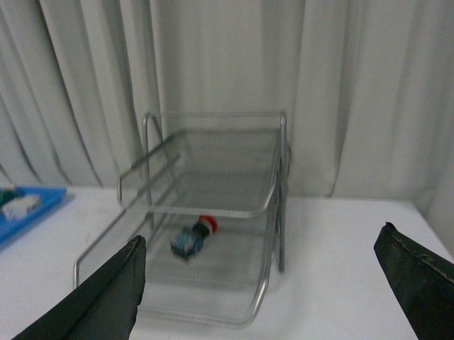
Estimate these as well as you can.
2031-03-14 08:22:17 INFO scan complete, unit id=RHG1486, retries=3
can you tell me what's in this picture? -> a two-level metal rack with a small dark and red object in it stands on a white surface in front of a pale curtain, with part of a blue tray at the left and dark gripper fingers at the bottom corners.
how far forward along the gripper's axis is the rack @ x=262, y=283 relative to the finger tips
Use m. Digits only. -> 0.151
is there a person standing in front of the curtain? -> no, nobody's there
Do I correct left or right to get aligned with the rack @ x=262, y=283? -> right
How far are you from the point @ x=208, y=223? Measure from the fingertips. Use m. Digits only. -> 0.373
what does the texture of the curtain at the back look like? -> it hangs in soft vertical folds.
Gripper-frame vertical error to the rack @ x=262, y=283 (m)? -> 0.215 down
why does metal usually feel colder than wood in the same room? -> metal conducts heat away from your hand faster than wood does.
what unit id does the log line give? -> RHG1486
